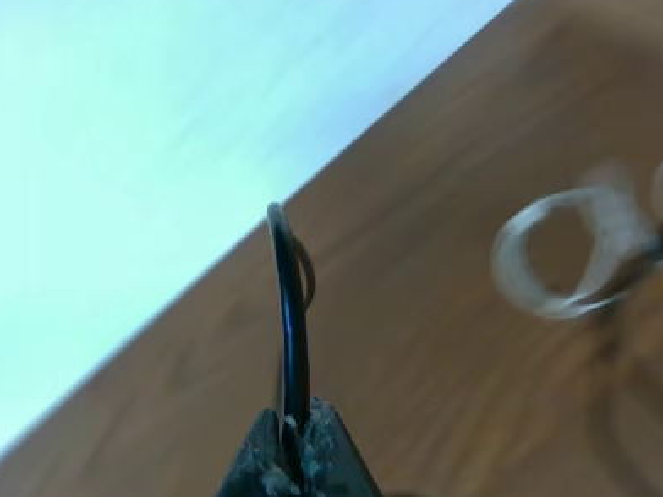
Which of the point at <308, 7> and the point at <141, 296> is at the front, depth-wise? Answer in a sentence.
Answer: That would be the point at <308, 7>.
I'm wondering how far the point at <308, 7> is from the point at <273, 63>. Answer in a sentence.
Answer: They're about 0.06 metres apart.
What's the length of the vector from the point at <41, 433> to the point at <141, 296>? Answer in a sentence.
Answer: The distance is about 0.21 metres.
